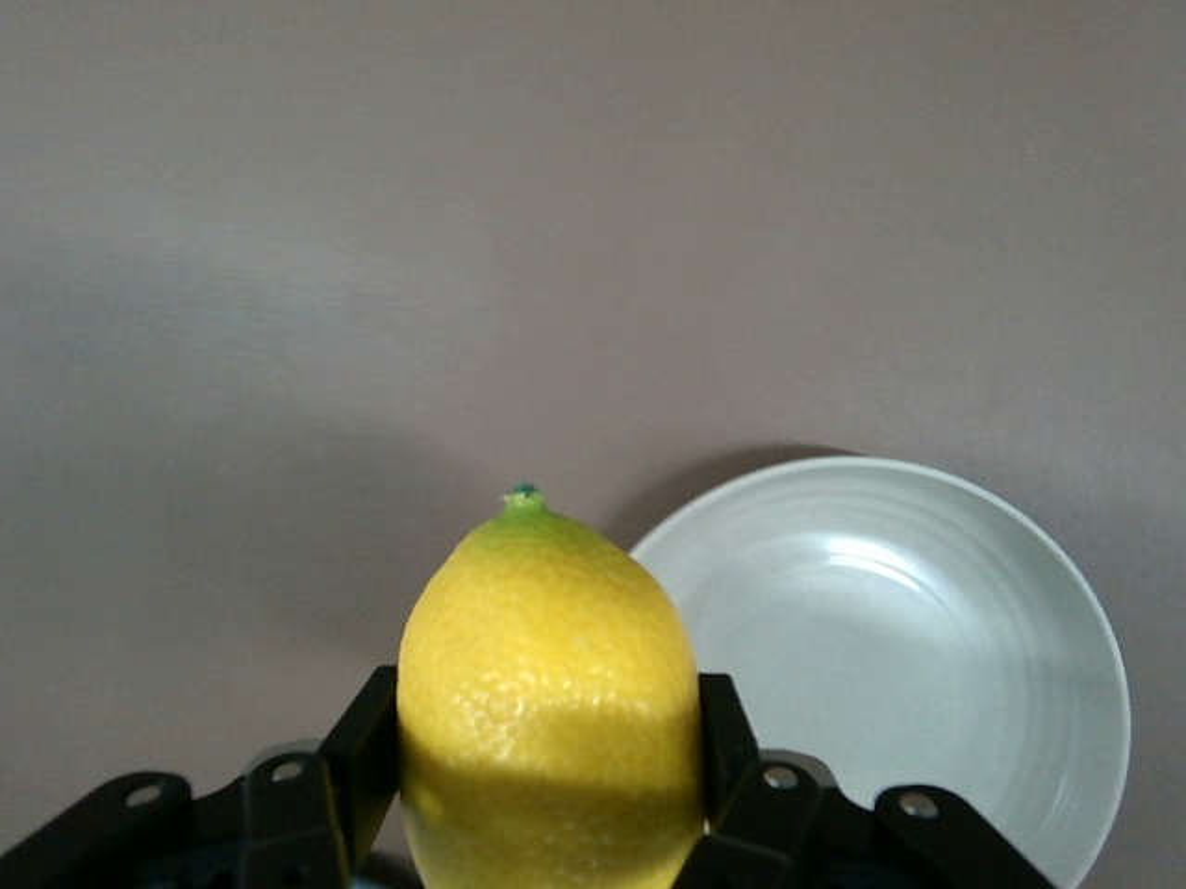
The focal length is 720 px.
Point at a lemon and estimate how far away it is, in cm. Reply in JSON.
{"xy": [549, 699], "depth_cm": 11.9}
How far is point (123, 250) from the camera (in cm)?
26.4
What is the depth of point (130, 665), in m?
0.28
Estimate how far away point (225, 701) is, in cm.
27.7
